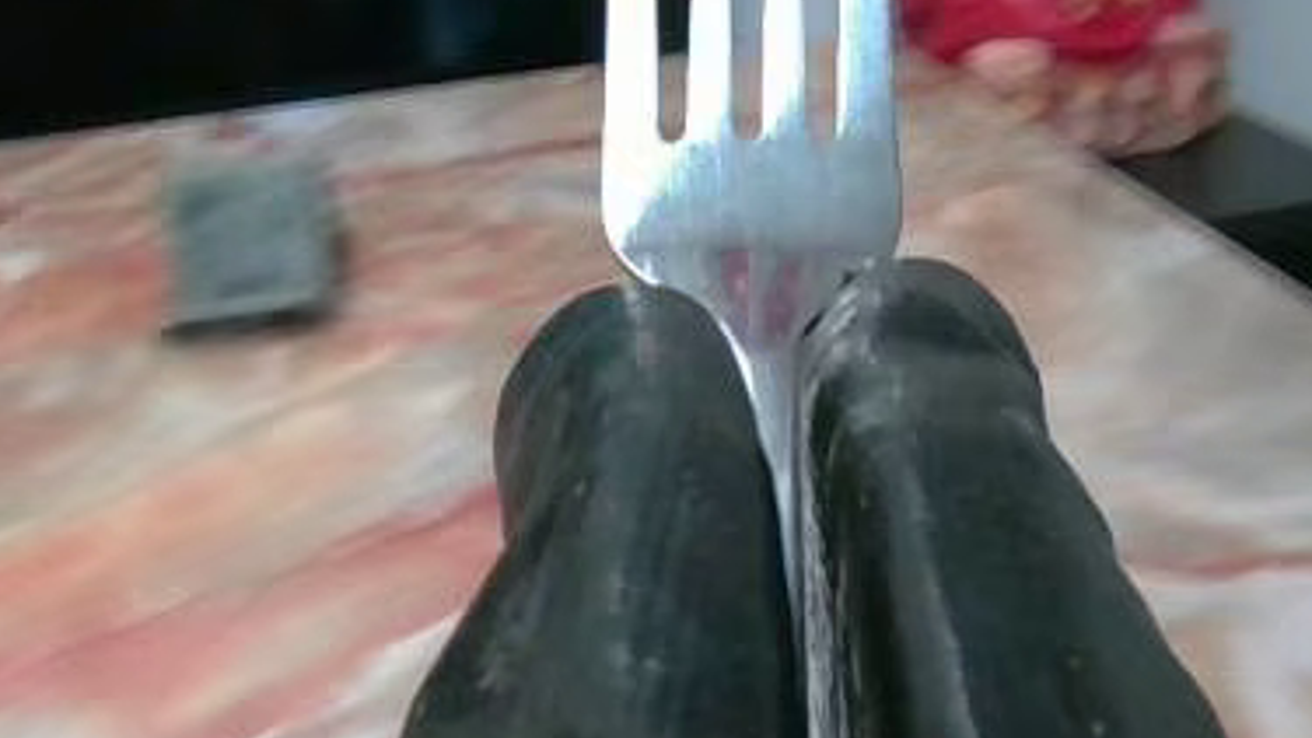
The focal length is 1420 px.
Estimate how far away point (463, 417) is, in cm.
44.3
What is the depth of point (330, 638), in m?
0.346
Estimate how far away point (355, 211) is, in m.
0.625
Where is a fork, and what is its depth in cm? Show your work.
Position in the image: (739, 215)
Endpoints: (603, 141), (893, 141)
Size in the image = 893 − 603 = 290 px
Real size ≈ 2.3 cm
Distance = focal length × real size / size in the image = 1420 × 2.3 / 290 = 11.3 cm
